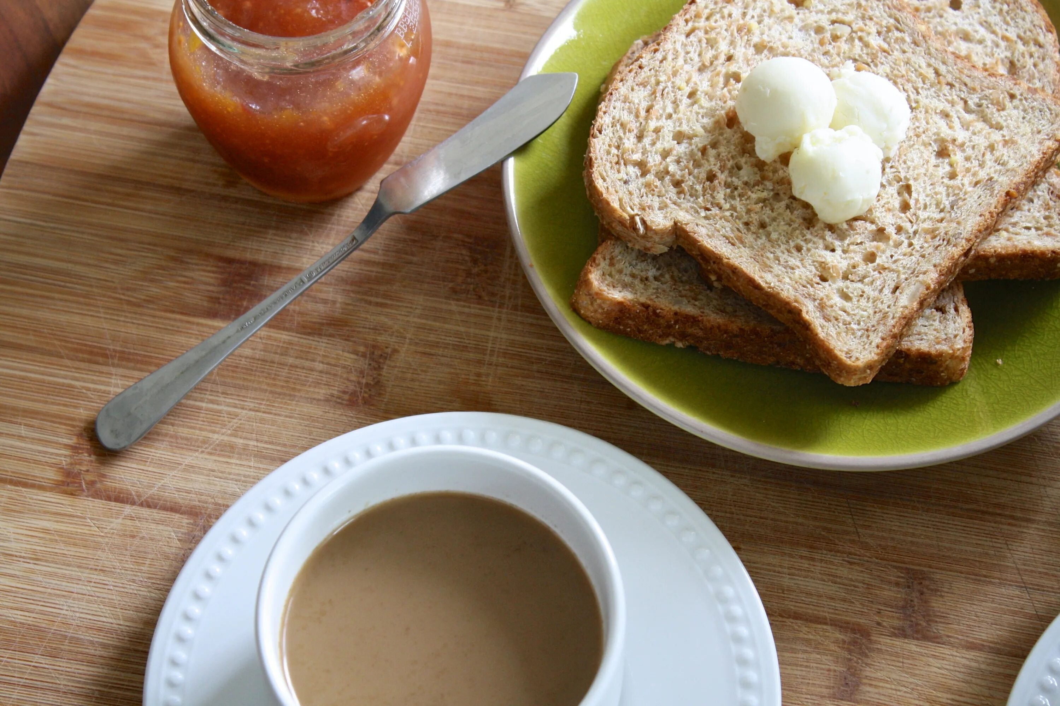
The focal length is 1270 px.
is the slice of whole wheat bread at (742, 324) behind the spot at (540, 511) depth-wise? Yep.
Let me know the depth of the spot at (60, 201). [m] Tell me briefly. About 0.377 m from the camera.
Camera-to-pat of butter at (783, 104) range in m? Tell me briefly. About 0.336 m from the camera.
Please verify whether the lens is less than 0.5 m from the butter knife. Yep.
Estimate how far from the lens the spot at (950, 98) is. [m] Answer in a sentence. It's roughly 0.370 m from the lens.
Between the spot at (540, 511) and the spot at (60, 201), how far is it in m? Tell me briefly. Around 0.188 m, point to point.
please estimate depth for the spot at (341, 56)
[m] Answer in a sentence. The depth is 0.331 m.
